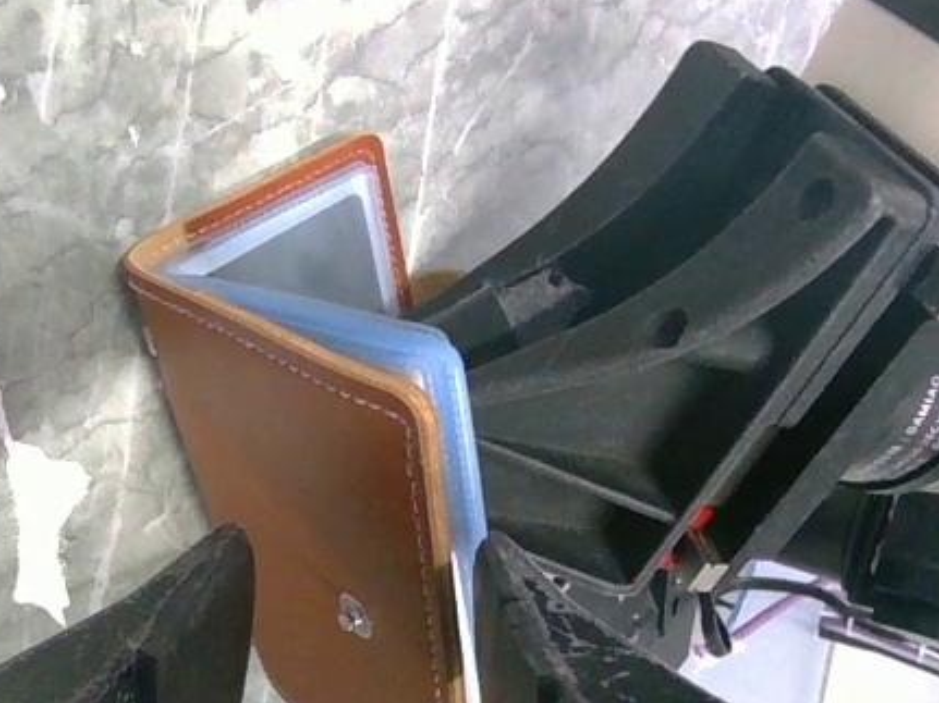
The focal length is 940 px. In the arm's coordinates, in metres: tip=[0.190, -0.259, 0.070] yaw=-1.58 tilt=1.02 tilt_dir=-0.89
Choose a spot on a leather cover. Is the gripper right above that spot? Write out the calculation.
Leather cover: at (310, 432)
Spot straight below the gripper: (112, 453)
Gap right in the picture ≈ 0.000 m
Gap up in the picture ≈ 0.016 m
Picture right, in the arm's axes = (cos(yaw), sin(yaw)) = (cos(-1.58), sin(-1.58)) = (-0.009, -1.000)
Picture up, in the arm's axes = (-sin(yaw), cos(yaw)) = (1.000, -0.009)
Move = gap right × picture right + gap up × picture up = 0.000 × (-0.009, -1.000) + 0.016 × (1.000, -0.009) = (0.016, 0.000) m
New position = tip + move = (0.190, -0.259) + (0.016, 0.000) = (0.206, -0.259) m
Length of the move = √(0.016² + 0.000²) = 0.016 m
Lined up (within 0.02 m)? 0.016 < 0.02, so yes
